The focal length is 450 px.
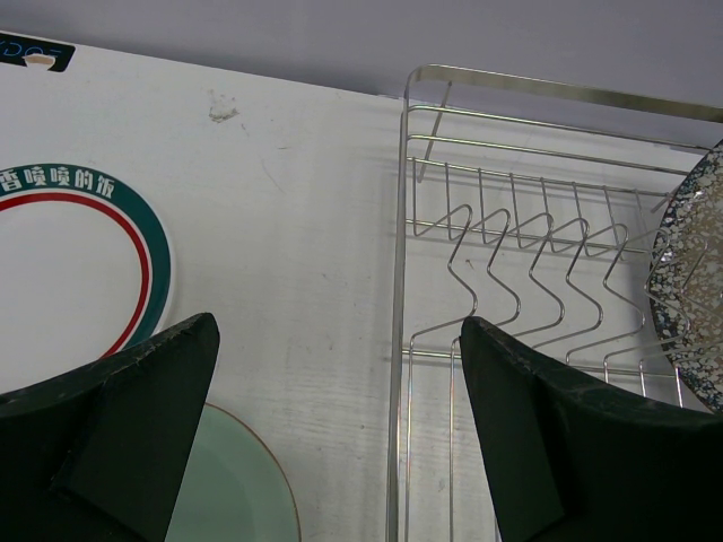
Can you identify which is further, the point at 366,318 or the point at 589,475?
the point at 366,318

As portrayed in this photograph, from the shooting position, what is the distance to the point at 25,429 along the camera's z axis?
0.065 meters

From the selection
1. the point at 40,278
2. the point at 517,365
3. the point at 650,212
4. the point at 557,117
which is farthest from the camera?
the point at 557,117

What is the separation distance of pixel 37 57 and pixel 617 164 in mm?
575

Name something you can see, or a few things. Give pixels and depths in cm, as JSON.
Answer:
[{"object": "white teal-rimmed plate", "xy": [113, 248], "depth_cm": 34.0}, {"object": "mint plate", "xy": [237, 486], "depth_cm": 28.8}, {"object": "rack", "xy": [508, 226], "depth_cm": 40.3}]

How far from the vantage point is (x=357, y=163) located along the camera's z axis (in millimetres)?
411

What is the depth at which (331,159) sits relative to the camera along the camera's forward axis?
0.409 m

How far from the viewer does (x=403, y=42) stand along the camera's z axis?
402mm

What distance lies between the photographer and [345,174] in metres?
0.405

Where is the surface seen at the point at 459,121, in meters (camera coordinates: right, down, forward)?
(0.107, -0.155, 0.444)

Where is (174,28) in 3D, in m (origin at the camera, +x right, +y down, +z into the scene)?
(-0.167, -0.230, 0.410)

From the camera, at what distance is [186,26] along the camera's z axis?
406mm

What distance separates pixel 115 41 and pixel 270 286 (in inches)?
11.68

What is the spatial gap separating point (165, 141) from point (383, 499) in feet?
1.139

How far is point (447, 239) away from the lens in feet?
1.282

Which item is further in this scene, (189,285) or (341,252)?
(341,252)

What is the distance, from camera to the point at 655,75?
1.328 ft

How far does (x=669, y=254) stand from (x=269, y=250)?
331 millimetres
